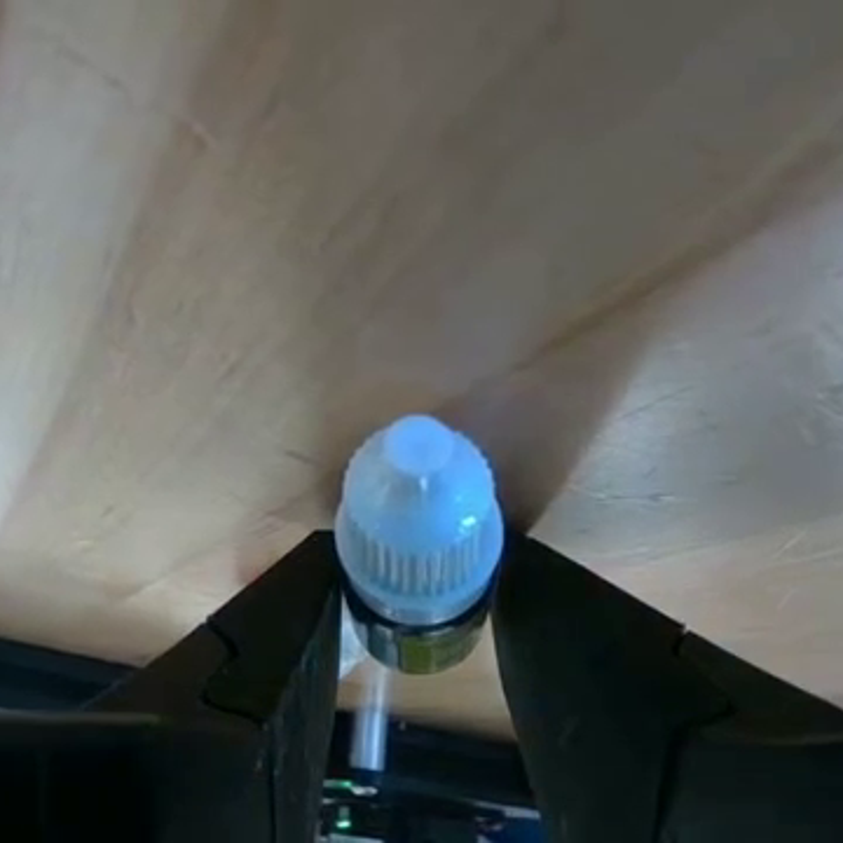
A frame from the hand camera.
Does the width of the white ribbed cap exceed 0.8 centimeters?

yes

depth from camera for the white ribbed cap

The white ribbed cap sits about 8.2 centimeters away.

